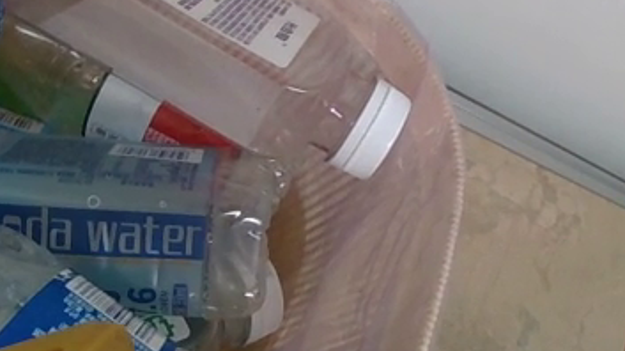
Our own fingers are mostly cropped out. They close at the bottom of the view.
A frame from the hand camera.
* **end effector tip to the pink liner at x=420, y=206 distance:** 17.6 centimeters
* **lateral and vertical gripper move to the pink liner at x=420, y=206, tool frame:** 1.8 centimeters to the right / 8.6 centimeters down
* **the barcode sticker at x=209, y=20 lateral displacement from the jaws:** 6.1 centimeters to the left
